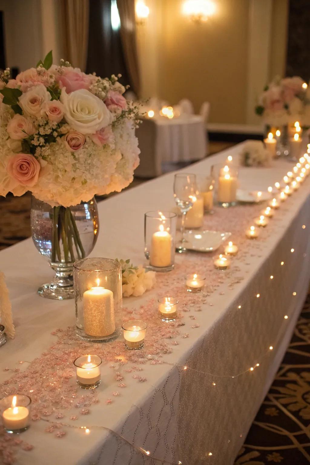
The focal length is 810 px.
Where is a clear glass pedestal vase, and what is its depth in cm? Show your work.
Pixel: (63, 241)
Edge pixels: (57, 299), (67, 207)
Span in the image = √((67 - 57)² + (299 - 207)²) = 93 px
Real span ≈ 19.2 cm
Distance from the camera = focal length · real span / span in the image = 810 · 19.2 / 93 = 167.2 cm
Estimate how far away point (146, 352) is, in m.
1.469
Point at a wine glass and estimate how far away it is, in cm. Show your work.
Pixel: (183, 200)
Edge pixels: (182, 252), (185, 173)
Span in the image = √((185 - 182)² + (252 - 173)²) = 79 px
Real span ≈ 20.8 cm
Distance from the camera = focal length · real span / span in the image = 810 · 20.8 / 79 = 213.3 cm
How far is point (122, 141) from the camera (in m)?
1.611
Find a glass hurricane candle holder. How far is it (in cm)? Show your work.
Pixel: (97, 299)
Edge pixels: (97, 258), (98, 341)
Span in the image = √((98 - 97)² + (341 - 258)²) = 83 px
Real span ≈ 15.4 cm
Distance from the camera = focal length · real span / span in the image = 810 · 15.4 / 83 = 150.3 cm
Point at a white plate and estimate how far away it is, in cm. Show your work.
Pixel: (204, 240)
Edge pixels: (186, 241), (231, 235)
Span in the image = √((231 - 186)² + (241 - 235)²) = 45 px
Real span ≈ 11.5 cm
Distance from the camera = focal length · real span / span in the image = 810 · 11.5 / 45 = 207.0 cm
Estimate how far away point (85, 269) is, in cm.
147.5
